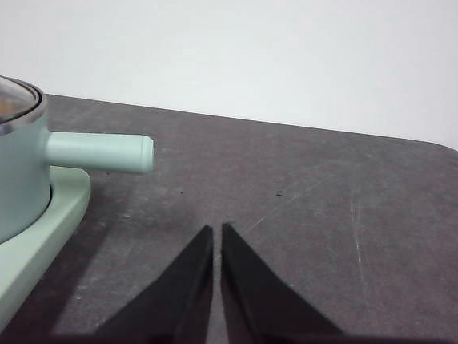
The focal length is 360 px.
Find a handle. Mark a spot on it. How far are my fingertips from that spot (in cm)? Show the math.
Where the fingertips would meet: pixel (218, 237), depth ≈ 12.3 cm
Handle: pixel (126, 153), depth ≈ 27.3 cm
Ahead = object depth - fingertip depth = 27.3 - 12.3 = 15.0 cm
Right of the fingertips ≈ -6.9 cm
Down from the fingertips ≈ -2.7 cm
Straight-line distance = sqrt(ahead^2 + right^2 + down^2) = sqrt(15.0^2 + (-6.9)^2 + (-2.7)^2) = 16.7 cm
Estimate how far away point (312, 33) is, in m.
0.674
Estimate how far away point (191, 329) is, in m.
0.082
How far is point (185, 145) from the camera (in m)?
0.584
